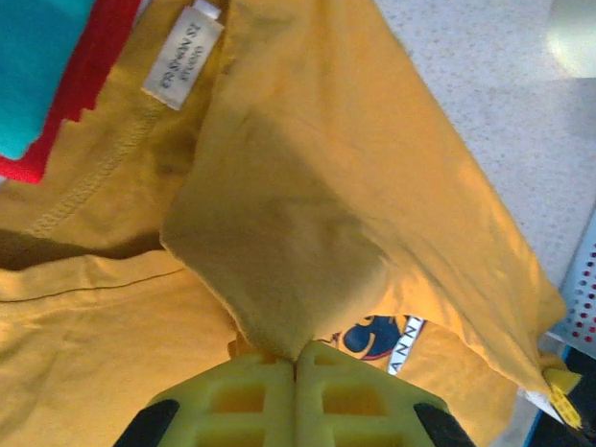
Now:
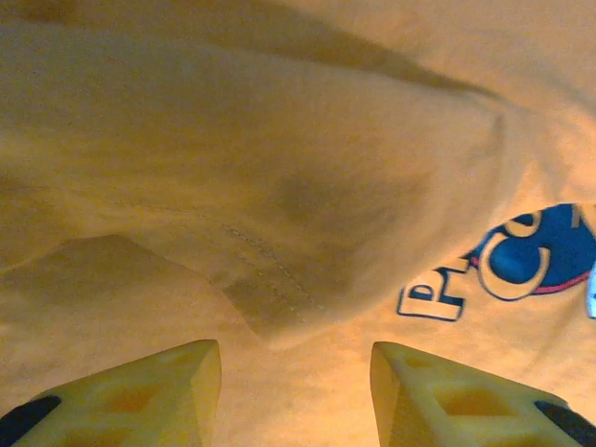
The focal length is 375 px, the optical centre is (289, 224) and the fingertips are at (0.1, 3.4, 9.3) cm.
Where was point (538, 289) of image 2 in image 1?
[365, 356]
